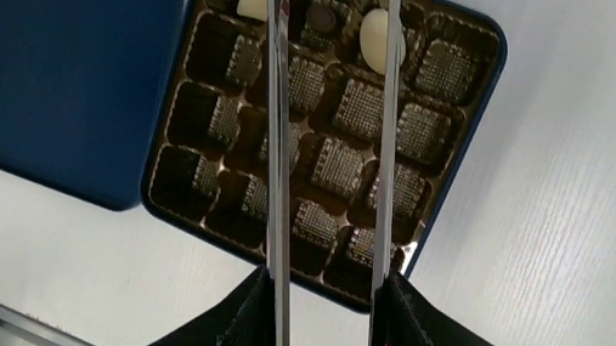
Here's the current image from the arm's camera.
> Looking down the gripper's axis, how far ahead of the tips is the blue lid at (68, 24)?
Estimated 264 millimetres.
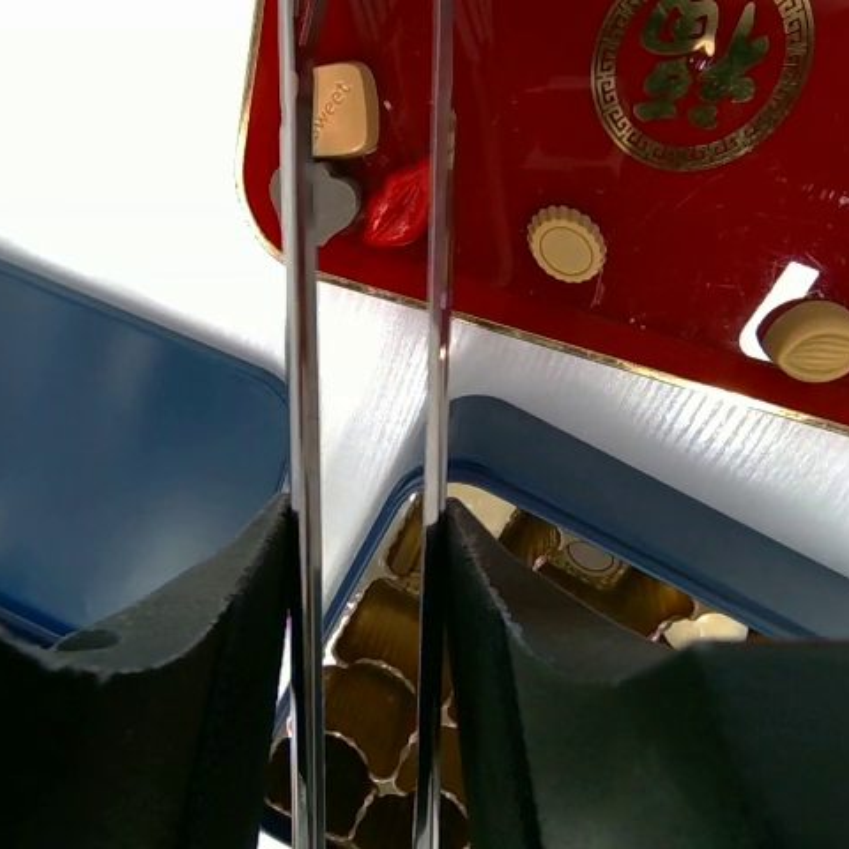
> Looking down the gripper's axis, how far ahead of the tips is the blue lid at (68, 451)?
Estimated 95 millimetres.
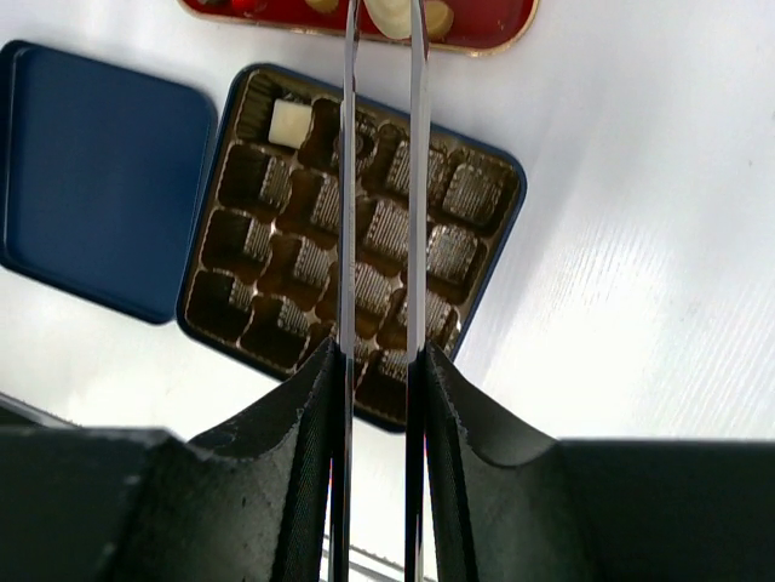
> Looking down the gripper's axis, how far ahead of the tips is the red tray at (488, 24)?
Estimated 231 millimetres.
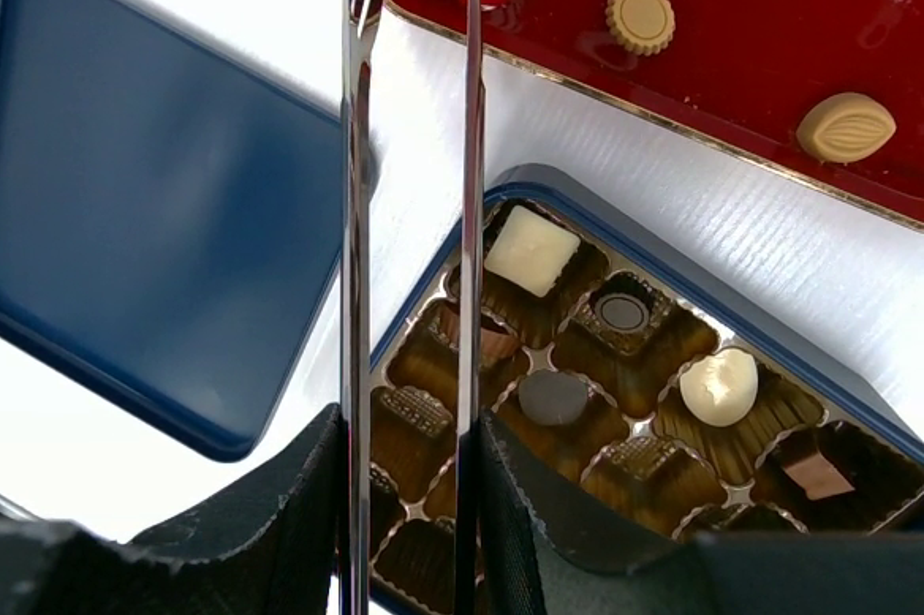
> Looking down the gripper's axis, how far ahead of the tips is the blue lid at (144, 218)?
Estimated 145 millimetres.
